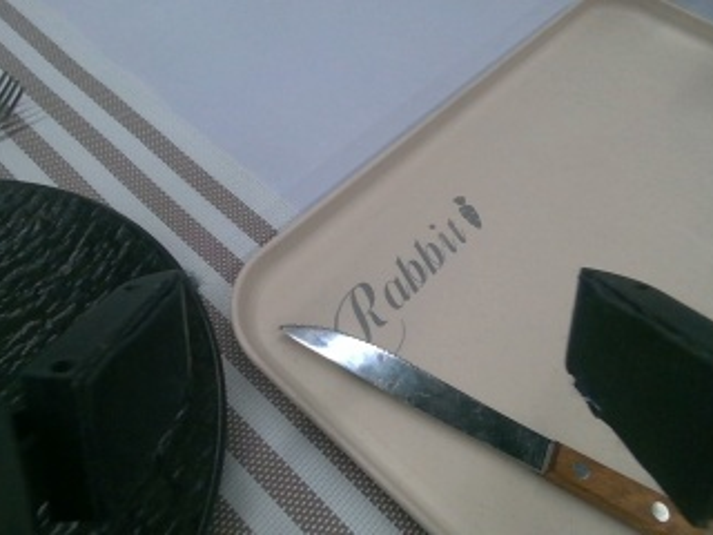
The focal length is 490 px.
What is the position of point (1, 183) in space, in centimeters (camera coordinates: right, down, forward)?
(-14.7, -3.5, 19.0)

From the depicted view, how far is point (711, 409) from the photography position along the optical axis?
68 millimetres

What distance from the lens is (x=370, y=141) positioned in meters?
0.26

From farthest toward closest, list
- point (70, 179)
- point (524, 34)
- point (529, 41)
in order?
point (524, 34), point (529, 41), point (70, 179)

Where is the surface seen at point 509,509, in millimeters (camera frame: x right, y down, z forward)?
(52, 84, 170)

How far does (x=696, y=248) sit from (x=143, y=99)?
296mm

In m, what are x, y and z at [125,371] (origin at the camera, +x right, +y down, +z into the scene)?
(-0.037, 0.016, 0.075)

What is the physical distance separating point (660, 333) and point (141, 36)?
1.034 feet

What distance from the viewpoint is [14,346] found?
0.552 feet

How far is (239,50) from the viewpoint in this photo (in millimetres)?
291

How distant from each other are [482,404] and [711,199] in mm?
187

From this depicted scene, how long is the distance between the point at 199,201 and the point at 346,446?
132 mm

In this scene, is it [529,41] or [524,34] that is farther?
[524,34]

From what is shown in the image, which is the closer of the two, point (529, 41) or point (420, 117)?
point (420, 117)

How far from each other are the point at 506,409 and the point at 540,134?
162 millimetres

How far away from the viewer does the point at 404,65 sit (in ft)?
0.99

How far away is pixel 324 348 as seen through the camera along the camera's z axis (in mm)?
189

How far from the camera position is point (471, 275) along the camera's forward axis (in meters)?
0.22

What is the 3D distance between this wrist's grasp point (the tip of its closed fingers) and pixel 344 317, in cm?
8.8

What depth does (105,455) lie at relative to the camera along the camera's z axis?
0.07 metres

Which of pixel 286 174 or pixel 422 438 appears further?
pixel 286 174

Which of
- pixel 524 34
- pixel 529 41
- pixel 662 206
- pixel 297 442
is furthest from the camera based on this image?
pixel 524 34

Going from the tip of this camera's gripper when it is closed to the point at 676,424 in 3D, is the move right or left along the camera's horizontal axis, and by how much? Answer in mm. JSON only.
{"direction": "right", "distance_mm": 45}

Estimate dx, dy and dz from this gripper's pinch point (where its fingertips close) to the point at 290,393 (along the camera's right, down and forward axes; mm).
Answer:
(-26, 37, 56)

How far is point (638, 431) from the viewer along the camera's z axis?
0.08 metres

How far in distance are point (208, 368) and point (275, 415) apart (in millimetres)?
34

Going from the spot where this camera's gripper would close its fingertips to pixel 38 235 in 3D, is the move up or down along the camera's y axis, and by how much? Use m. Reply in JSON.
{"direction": "up", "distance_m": 0.020}
